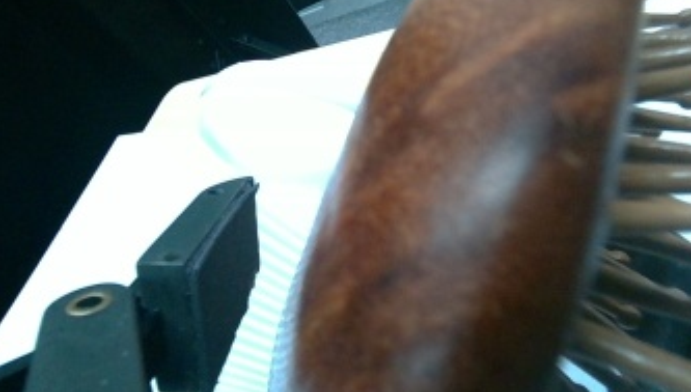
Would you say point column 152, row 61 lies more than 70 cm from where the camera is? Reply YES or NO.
YES

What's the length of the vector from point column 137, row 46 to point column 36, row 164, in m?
roughly 0.419 m

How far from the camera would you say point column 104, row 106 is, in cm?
roughly 123.4 cm

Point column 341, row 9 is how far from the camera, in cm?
roughly 181.5 cm

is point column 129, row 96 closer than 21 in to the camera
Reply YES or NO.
NO

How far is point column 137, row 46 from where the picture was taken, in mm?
roughly 1283 mm

